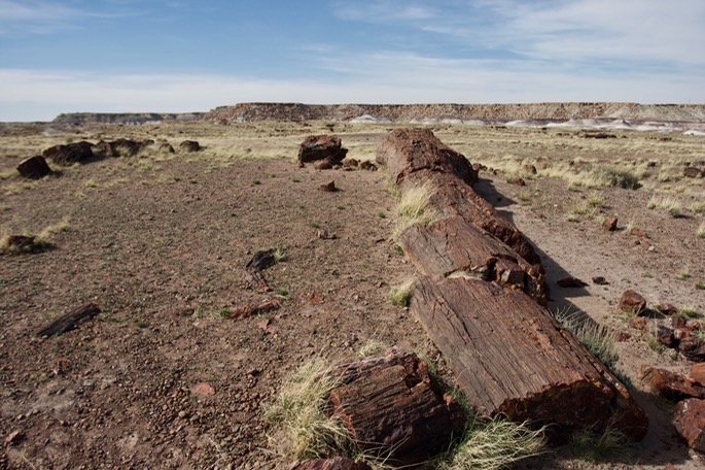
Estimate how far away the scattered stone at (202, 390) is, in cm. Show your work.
Edge pixels: (189, 389), (214, 389)
Physical size ~ 23.5 cm
Size in the image = 214 - 189 = 25 px
Focal length ~ 480 px
Depth = focal length * physical size / size in the image = 480 * 23.5 / 25 = 451.2 cm
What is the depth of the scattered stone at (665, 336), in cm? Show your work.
Edge pixels: (666, 326), (666, 347)
Physical size ~ 24.9 cm
Size in the image = 347 - 326 = 21 px
Depth = focal length * physical size / size in the image = 480 * 24.9 / 21 = 569.1 cm
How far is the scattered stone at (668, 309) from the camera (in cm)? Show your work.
Edge pixels: (656, 307), (678, 309)
Physical size ~ 31.7 cm
Size in the image = sqrt((678 - 656)**2 + (309 - 307)**2) = 22 px
Depth = focal length * physical size / size in the image = 480 * 31.7 / 22 = 691.6 cm
